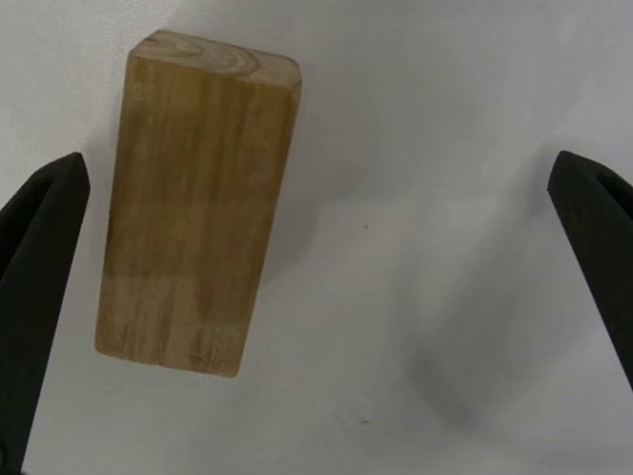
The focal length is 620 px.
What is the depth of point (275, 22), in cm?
12.4
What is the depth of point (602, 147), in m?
0.134
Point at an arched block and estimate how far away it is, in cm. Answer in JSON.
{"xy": [197, 205], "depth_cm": 10.7}
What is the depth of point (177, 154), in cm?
10.4
